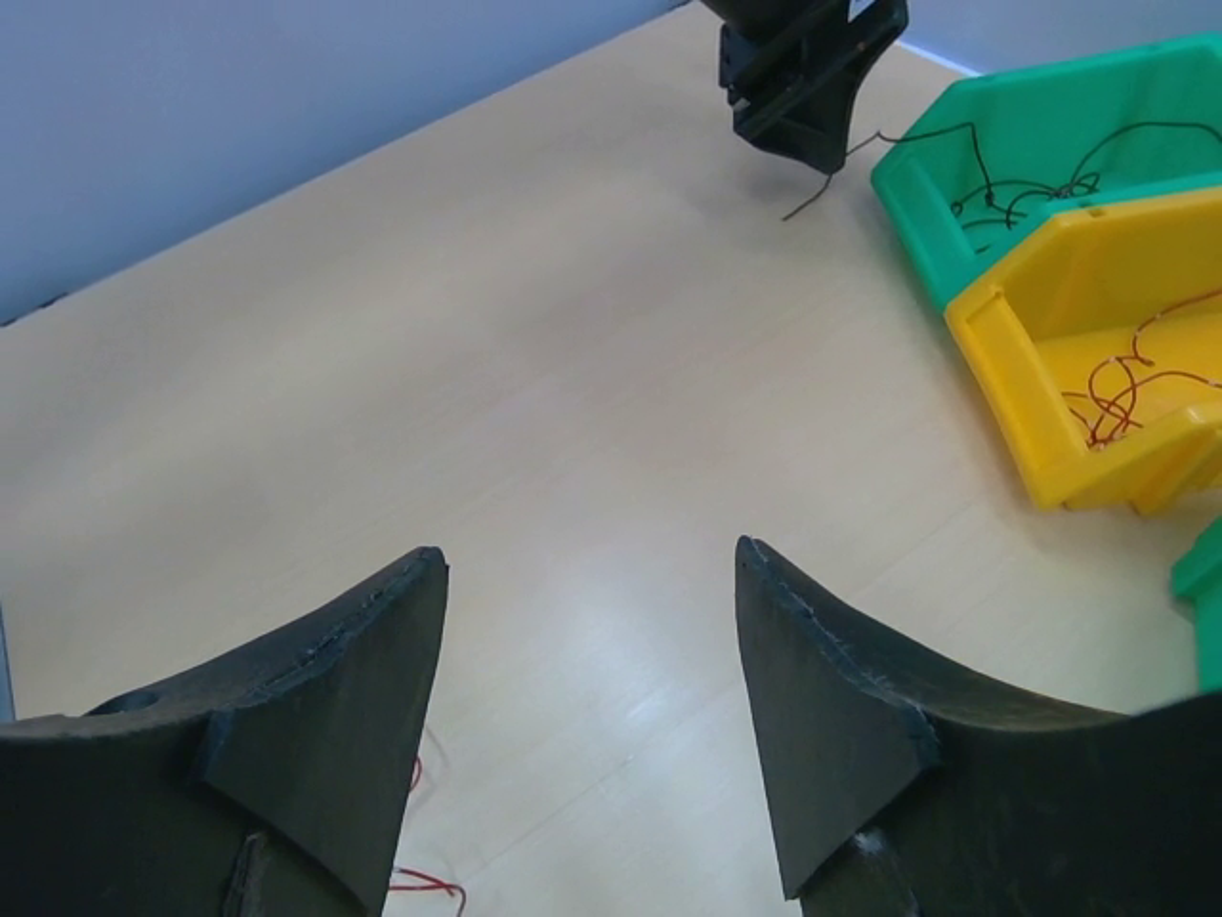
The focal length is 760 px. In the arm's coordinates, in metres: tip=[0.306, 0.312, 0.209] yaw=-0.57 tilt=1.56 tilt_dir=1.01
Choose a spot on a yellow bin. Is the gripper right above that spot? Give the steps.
Yellow bin: pixel (1089, 335)
Going straight down, the gripper lands at: (661, 811)
Error right in the image ~ 0.234 m
Error up in the image ~ 0.217 m
Image right, in the arm's axes = (cos(yaw), sin(yaw)) = (cos(-0.57), sin(-0.57)) = (0.842, -0.540)
Image up, in the arm's axes = (-sin(yaw), cos(yaw)) = (0.540, 0.842)
Move = error right * image right + error up * image up = 0.234 * (0.842, -0.540) + 0.217 * (0.540, 0.842) = (0.314, 0.056) m
Target = tip + move = (0.306, 0.312) + (0.314, 0.056) = (0.620, 0.368) m
Distance to move = sqrt(0.314**2 + 0.056**2) = 0.319 m
Lined up (within 0.02 m)? 0.319 >= 0.02, so no
